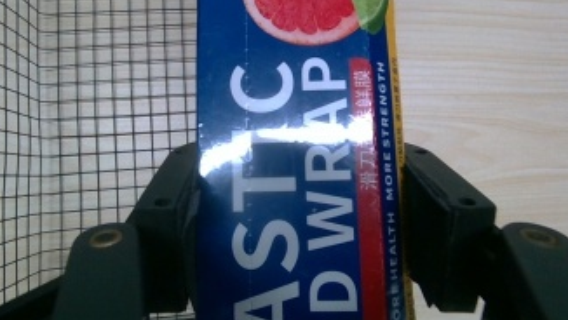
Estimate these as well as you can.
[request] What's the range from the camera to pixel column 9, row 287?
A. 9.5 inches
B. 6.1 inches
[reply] A
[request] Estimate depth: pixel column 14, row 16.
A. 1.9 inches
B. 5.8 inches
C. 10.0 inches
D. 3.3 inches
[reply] C
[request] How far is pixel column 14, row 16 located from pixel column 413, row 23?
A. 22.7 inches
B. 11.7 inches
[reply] B
